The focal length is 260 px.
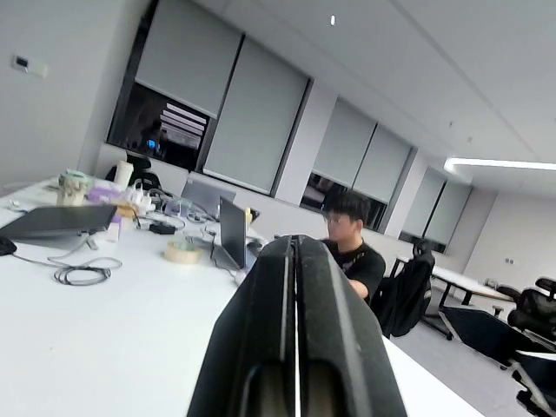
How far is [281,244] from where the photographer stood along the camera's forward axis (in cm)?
8.7

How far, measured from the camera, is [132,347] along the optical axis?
1.429 feet

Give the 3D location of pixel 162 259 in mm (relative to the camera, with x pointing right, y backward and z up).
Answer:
(-398, -835, -107)

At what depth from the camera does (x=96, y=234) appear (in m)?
0.80

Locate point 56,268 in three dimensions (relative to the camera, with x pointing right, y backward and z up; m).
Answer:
(-0.512, -0.585, -0.094)

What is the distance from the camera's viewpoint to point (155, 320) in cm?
52.5

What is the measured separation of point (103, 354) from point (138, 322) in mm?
100

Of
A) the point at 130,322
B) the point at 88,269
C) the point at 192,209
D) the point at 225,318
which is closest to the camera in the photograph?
the point at 225,318

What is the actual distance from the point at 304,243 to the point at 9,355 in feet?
1.58

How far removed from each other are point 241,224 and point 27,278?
55.4 cm

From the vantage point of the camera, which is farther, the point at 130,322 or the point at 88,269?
the point at 88,269

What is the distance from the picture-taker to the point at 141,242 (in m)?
0.91

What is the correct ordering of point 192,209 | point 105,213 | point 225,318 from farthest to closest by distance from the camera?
1. point 192,209
2. point 105,213
3. point 225,318

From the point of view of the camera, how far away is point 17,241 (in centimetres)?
62.9

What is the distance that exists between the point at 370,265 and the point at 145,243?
3.042 feet

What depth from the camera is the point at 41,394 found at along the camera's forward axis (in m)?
0.31

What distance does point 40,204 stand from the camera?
0.89m

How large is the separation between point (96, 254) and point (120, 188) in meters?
0.65

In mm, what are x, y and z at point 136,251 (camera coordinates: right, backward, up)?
(-469, -821, -81)

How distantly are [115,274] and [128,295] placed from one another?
10.7 cm

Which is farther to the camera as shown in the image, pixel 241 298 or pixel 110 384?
pixel 110 384

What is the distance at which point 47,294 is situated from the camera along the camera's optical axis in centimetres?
48.9

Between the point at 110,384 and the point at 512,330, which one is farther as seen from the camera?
the point at 110,384
